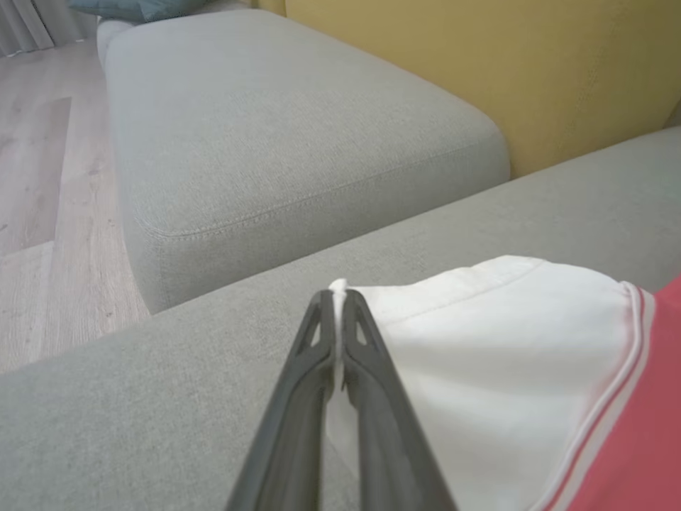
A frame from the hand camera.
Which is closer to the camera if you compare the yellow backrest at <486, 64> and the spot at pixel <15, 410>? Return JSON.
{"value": "spot at pixel <15, 410>"}
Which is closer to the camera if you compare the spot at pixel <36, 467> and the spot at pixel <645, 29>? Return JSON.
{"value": "spot at pixel <36, 467>"}
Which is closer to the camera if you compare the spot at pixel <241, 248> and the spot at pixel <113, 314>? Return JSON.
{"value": "spot at pixel <241, 248>"}
